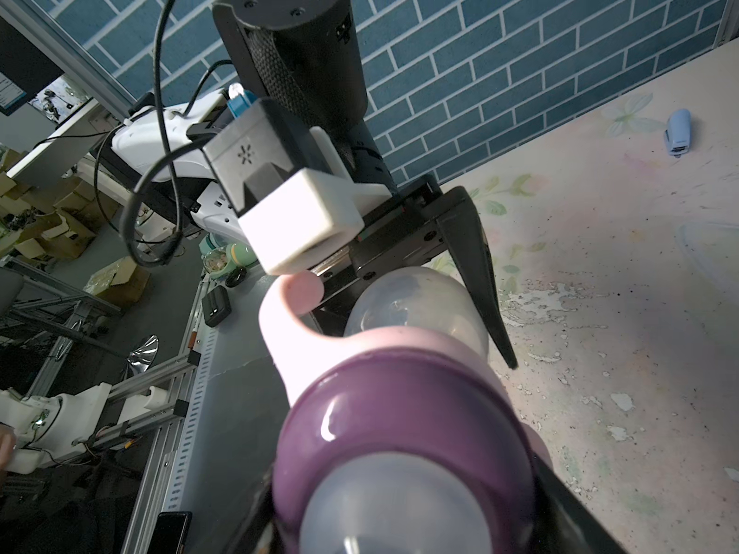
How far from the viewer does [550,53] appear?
552 millimetres

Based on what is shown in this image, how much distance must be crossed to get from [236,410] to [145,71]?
0.562 metres

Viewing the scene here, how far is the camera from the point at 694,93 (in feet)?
1.610

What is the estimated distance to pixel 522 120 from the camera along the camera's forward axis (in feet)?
2.081

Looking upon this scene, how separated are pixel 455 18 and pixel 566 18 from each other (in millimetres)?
195

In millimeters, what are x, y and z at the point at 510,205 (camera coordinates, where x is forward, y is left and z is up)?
(552, -258, 119)

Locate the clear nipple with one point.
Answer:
(408, 505)

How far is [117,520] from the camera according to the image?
0.735m

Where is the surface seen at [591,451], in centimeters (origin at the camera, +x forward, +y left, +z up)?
(32.7, -25.1, -18.4)

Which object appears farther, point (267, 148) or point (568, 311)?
point (568, 311)

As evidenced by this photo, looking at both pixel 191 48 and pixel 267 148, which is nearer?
pixel 267 148

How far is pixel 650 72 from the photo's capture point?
582 millimetres

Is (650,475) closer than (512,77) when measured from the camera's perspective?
Yes

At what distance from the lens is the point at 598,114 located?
56.2cm

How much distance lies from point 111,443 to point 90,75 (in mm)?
684

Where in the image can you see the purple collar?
(403,408)

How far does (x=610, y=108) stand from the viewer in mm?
556

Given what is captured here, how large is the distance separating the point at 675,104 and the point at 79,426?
4.371ft

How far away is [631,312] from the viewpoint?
1.231ft
